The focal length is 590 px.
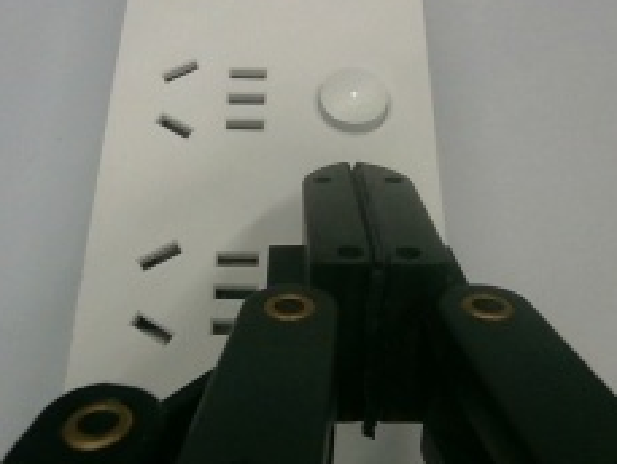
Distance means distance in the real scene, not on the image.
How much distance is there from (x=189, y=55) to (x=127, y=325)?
0.063 meters

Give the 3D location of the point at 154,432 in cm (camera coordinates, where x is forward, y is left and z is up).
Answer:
(6.0, 1.6, -2.1)

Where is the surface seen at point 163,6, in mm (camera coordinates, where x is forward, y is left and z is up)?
(139, 34, 53)

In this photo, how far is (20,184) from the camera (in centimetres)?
15.1

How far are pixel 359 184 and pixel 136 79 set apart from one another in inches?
2.39

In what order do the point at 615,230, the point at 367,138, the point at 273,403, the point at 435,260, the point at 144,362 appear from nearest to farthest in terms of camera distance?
the point at 273,403, the point at 435,260, the point at 144,362, the point at 367,138, the point at 615,230

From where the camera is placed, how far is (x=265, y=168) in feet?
0.401

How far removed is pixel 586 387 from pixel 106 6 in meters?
0.170

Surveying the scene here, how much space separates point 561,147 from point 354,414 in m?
0.106

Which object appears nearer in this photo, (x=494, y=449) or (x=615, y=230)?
(x=494, y=449)

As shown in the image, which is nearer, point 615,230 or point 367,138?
point 367,138

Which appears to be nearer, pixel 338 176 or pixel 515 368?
pixel 515 368

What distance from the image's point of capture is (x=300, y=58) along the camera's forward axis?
0.133 meters

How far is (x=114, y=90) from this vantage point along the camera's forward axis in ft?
0.426

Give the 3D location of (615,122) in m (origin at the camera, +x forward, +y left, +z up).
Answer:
(0.161, -0.085, 0.030)

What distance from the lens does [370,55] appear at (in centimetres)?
13.4

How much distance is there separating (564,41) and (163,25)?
4.55 inches

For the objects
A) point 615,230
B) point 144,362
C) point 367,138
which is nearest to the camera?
point 144,362

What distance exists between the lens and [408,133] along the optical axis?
0.414 feet

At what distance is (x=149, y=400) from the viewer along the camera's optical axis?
6.4 centimetres

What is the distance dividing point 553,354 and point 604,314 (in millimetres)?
83

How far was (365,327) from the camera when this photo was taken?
0.083 meters

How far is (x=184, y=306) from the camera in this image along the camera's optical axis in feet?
0.360
